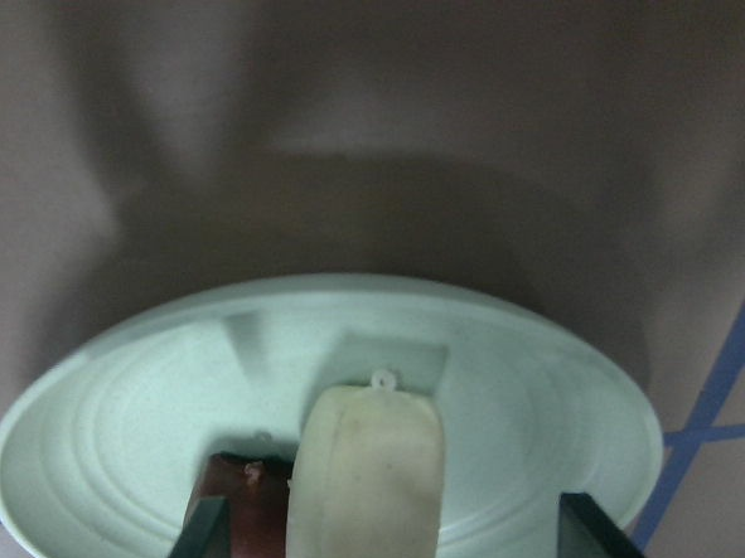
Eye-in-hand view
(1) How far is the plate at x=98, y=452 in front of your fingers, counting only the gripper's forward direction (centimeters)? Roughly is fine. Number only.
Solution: 3
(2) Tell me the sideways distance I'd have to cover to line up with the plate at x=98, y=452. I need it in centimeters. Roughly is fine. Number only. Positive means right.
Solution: -9
